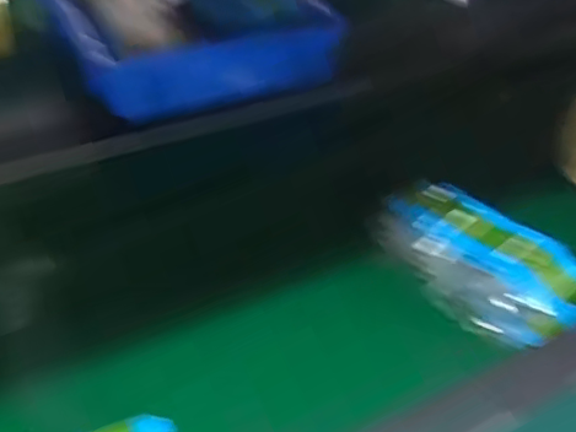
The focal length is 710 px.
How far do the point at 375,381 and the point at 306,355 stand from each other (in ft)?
0.268

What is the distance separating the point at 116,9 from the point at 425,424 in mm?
570

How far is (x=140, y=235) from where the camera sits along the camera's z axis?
0.820 meters

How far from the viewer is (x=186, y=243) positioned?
819 mm

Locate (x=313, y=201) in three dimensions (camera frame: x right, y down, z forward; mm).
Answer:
(29, -16, 778)

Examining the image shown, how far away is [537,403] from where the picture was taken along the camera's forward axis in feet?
2.008

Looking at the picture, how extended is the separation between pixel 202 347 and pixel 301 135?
0.852 ft

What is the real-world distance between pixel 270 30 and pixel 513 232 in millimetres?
382

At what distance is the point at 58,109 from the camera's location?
0.812 meters

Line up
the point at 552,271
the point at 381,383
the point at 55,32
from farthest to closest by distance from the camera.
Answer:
the point at 55,32 → the point at 381,383 → the point at 552,271

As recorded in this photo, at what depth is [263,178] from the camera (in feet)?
2.624

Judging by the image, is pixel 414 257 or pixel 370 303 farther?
pixel 370 303

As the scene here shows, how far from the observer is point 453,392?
26.64 inches

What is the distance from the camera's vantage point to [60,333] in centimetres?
79.7

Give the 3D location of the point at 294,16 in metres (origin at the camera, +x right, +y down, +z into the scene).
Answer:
(0.008, -0.239, 0.836)

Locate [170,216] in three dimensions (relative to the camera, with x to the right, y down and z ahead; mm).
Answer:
(-134, 0, 820)

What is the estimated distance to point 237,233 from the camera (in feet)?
2.659

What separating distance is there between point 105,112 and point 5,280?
21.2 cm

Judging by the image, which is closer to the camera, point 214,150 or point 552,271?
point 552,271

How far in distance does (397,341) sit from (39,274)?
1.306 feet

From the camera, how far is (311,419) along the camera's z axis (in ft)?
2.459

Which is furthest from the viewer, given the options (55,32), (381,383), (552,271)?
(55,32)
